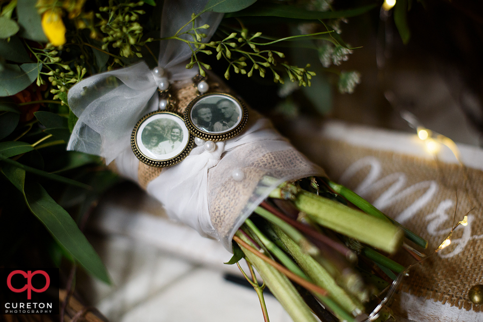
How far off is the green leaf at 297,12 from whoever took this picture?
Roughly 17.9 centimeters
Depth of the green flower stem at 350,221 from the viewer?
Roughly 13.8 centimeters
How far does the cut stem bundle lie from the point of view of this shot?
Roughly 13.9 centimeters
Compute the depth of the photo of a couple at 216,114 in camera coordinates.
Roughly 17.3 centimeters
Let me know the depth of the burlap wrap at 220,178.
Roughly 16.4 centimeters
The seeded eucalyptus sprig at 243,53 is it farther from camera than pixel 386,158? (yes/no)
No
